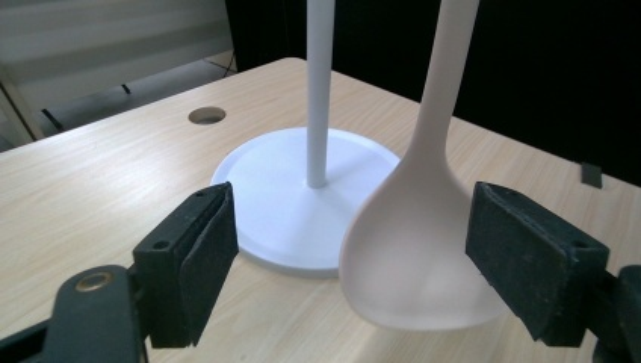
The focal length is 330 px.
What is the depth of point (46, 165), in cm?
35.3
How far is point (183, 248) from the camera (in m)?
0.068
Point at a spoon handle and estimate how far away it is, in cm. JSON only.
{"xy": [443, 103], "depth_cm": 14.1}
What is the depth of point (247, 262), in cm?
27.2
